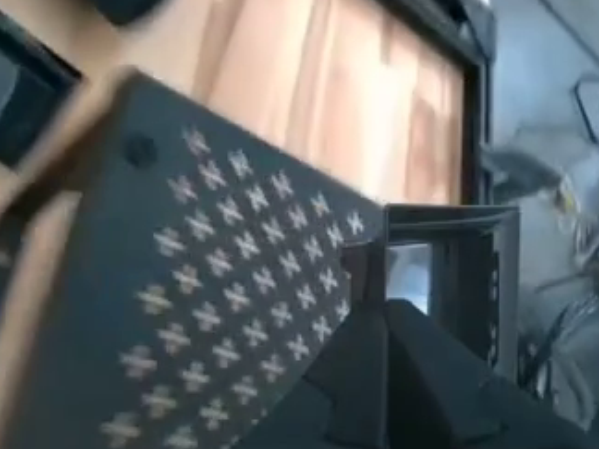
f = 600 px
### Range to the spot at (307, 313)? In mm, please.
186mm.

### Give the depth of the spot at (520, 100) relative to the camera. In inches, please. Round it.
99in.

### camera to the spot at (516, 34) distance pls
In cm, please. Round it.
267cm.

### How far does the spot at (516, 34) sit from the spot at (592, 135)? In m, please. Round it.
0.67m.

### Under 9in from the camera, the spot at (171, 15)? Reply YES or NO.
NO.

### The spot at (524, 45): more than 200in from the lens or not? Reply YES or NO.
NO.

